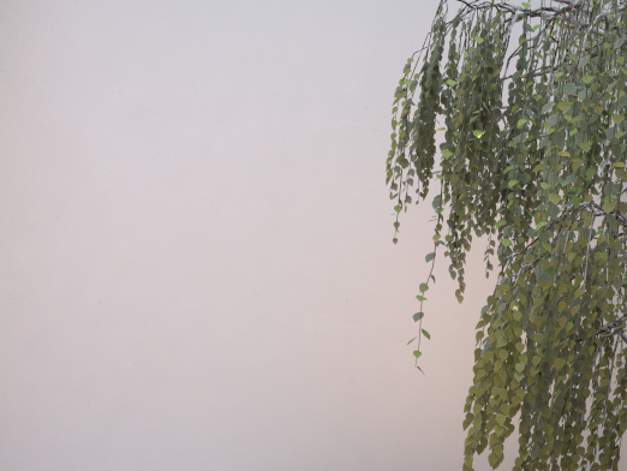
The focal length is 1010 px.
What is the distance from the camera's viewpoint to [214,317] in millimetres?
4571

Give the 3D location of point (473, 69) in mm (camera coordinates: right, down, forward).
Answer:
(390, -413, 2569)

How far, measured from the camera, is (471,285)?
4.80 meters

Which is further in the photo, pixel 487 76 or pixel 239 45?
pixel 239 45

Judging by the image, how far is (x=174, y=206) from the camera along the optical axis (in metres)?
4.57

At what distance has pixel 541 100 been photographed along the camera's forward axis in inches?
107

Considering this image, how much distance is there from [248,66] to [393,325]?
4.30ft

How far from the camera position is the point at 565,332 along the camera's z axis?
1842 millimetres

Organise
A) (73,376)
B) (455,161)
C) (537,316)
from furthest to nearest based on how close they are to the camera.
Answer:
(73,376), (455,161), (537,316)

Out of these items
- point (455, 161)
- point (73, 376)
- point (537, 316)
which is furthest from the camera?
point (73, 376)

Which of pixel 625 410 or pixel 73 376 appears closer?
pixel 625 410

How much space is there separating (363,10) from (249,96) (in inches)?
25.8

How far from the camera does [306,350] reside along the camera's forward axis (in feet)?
15.2

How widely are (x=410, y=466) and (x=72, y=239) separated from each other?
1.80m

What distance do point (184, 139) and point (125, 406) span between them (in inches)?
45.8

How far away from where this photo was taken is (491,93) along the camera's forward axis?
8.34ft

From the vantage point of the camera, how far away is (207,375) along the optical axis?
4549mm

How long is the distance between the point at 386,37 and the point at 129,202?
135 cm

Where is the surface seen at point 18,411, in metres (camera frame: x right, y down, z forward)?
(-1.19, 0.74, 4.41)

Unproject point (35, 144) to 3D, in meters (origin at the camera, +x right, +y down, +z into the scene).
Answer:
(-1.12, -0.35, 4.49)

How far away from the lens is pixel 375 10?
15.7ft

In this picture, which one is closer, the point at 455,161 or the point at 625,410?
the point at 625,410

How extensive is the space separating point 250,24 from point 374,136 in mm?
711
